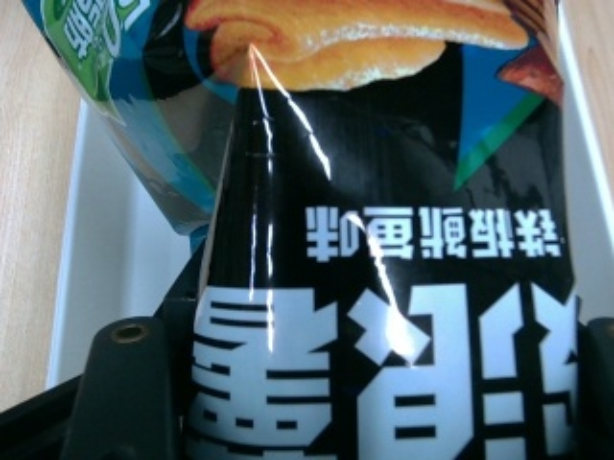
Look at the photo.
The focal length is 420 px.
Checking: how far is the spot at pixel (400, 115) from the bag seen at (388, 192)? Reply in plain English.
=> The distance of the spot at pixel (400, 115) from the bag seen at (388, 192) is about 12 mm.
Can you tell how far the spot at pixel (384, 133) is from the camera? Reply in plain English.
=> From the viewpoint of this photo, the spot at pixel (384, 133) is 65 mm away.
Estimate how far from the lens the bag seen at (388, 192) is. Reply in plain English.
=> The bag seen at (388, 192) sits 64 mm from the camera.
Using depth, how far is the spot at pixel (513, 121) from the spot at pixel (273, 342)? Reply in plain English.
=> The real-world distance between the spot at pixel (513, 121) and the spot at pixel (273, 342) is approximately 51 mm.
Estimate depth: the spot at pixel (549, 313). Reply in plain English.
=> The z-distance from the camera to the spot at pixel (549, 313) is 65 mm.
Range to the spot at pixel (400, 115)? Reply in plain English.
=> The spot at pixel (400, 115) has a depth from the camera of 65 mm.
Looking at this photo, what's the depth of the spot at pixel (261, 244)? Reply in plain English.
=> The estimated depth of the spot at pixel (261, 244) from the camera is 63 mm.
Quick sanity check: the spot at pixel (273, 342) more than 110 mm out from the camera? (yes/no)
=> no
